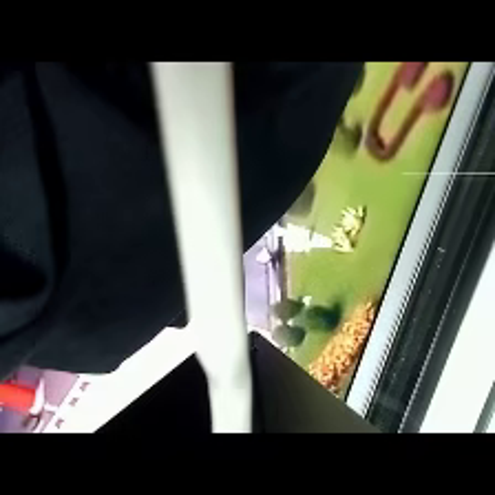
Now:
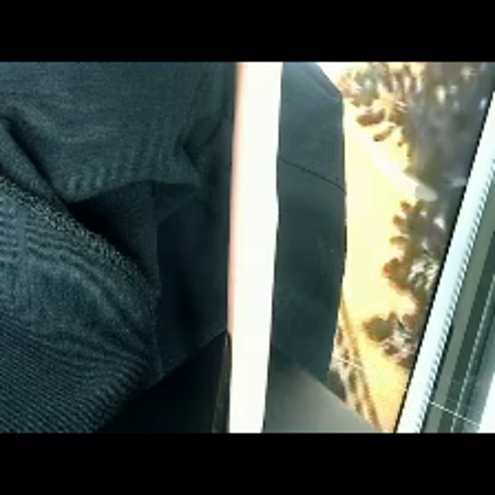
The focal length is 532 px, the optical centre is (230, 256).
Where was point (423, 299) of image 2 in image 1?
out of view
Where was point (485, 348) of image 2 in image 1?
out of view
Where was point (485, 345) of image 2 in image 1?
out of view
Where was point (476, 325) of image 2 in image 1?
out of view
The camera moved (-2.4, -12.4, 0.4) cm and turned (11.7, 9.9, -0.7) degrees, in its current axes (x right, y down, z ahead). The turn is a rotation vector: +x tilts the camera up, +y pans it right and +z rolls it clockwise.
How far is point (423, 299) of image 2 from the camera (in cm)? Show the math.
In image 1: out of view, so can't triangulate
Estimated depth: about 28.8 cm
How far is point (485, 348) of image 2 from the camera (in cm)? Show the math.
In image 1: out of view, so can't triangulate
Estimated depth: about 29.4 cm
